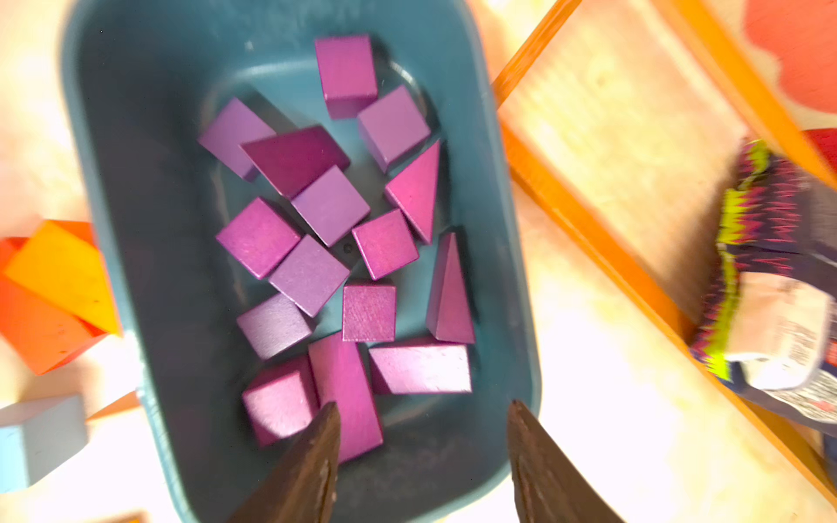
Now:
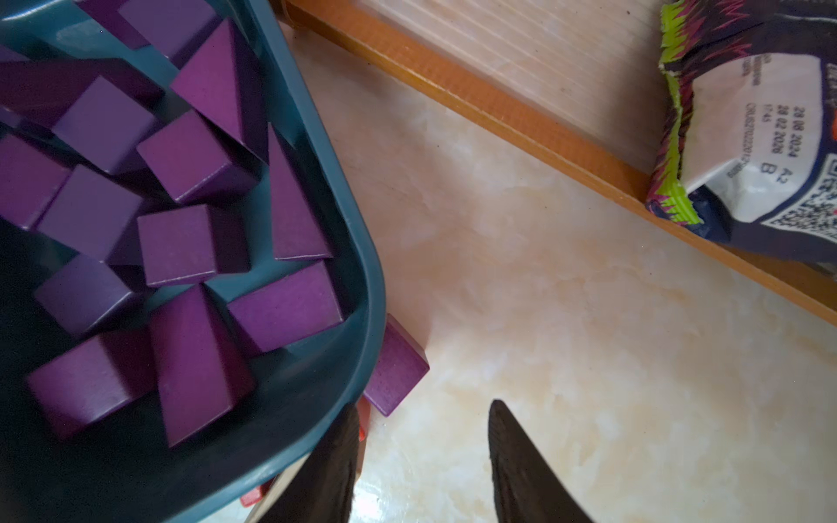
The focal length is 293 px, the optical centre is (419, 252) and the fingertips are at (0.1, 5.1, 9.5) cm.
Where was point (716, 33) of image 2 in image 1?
[767, 243]
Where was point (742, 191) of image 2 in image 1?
[761, 371]
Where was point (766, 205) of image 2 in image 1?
[774, 385]
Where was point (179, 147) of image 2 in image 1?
[384, 238]
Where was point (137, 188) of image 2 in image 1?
[344, 261]
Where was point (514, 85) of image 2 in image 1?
[610, 219]
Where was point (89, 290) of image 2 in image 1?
[277, 323]
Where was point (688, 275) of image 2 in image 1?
[692, 391]
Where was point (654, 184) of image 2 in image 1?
[700, 340]
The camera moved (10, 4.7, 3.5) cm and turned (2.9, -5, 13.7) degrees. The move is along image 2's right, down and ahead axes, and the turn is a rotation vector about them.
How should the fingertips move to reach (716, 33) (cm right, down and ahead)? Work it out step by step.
In image 1: (767, 243)
Lens distortion: small, but non-square pixels can throw off triangulation
Depth ≈ 14.6 cm
Right of the camera ≈ 14.8 cm
Down from the camera ≈ -10.2 cm
From the fingertips = (right, down, depth) - fingertips = (14.8, -10.2, 14.6) - (0.1, 5.1, 9.5) = (14.7, -15.3, 5.1) cm
Would the fingertips close on that exact spot? no
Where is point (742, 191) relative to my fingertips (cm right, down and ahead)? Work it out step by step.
In image 1: (761, 371)
Lens distortion: small
With the camera's turn undone = (761, 371) rotated by (-2.9, 5, -13.7) degrees = (859, 304)
Parallax in x = 859 - 742 = 117 px
Pixels from centre = 859 - 419 = 440 px
Depth = (focal length · move right - pixels from centre · move ahead) / parallax = (293 · 10 - 440 · 3.5) / 117 = (2930 - 1540) / 117 = 1390 / 117 = 11.9 cm
Right of the camera ≈ 13.1 cm
Down from the camera ≈ -2.3 cm
From the fingertips = (right, down, depth) - fingertips = (13.1, -2.3, 11.9) - (0.1, 5.1, 9.5) = (13.0, -7.4, 2.4) cm
Would the fingertips close on that exact spot? no
